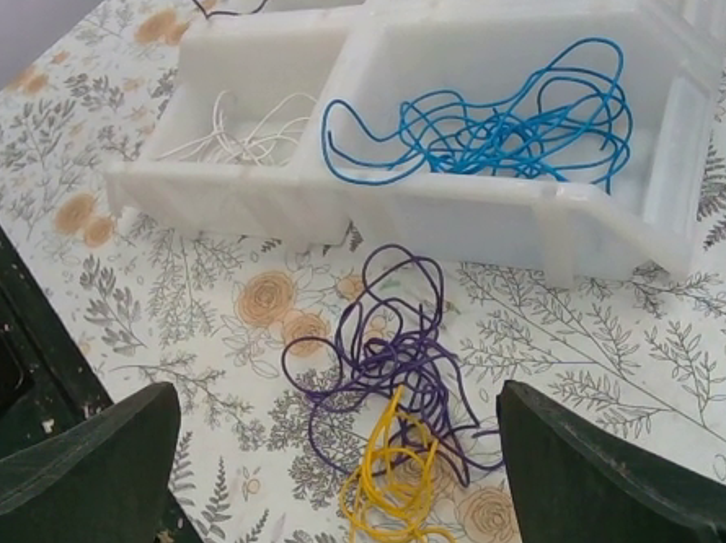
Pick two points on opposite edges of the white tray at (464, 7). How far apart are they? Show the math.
True size ~ 31.9 cm
Opposite edges: (185, 38), (712, 109)
Size in the image = sqrt((712 - 185)**2 + (109 - 38)**2) = 532 px
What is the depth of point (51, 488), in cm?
8.6
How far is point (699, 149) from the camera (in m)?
0.301
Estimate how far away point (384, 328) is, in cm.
35.7
